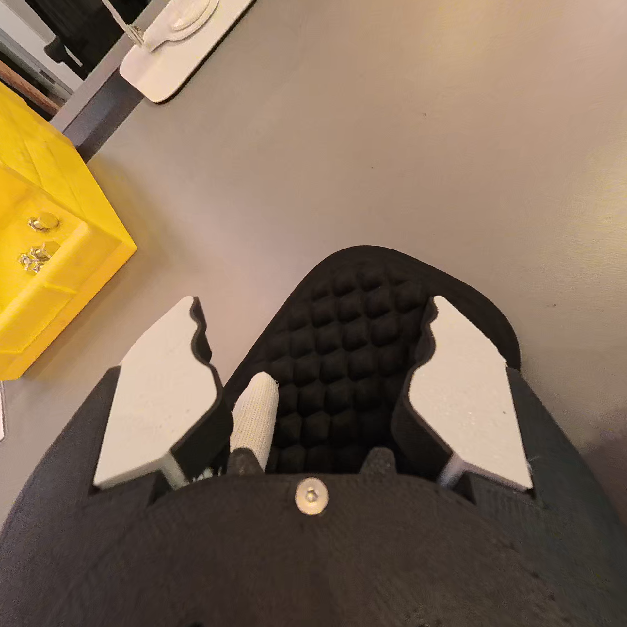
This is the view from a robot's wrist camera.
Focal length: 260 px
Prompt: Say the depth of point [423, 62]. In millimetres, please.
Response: ~191 millimeters

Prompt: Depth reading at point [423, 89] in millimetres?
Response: ~185 millimeters

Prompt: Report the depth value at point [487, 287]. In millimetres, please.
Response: ~142 millimeters

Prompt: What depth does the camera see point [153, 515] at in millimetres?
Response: ~46 millimeters

